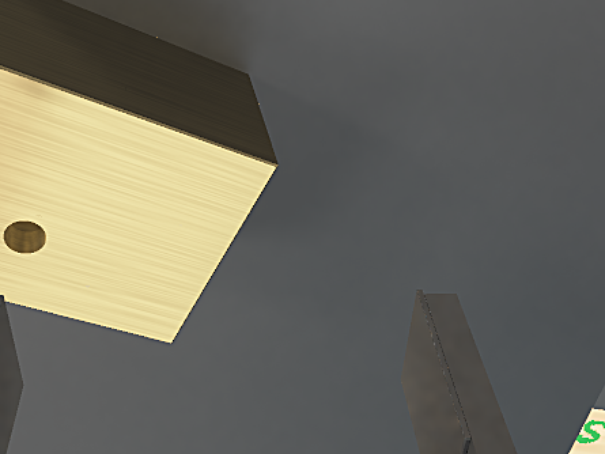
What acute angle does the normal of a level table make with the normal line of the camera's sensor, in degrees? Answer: 39
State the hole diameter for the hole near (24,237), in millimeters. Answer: 10
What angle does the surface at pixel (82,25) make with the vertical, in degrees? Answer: 0
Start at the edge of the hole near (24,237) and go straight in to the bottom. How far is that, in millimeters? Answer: 9
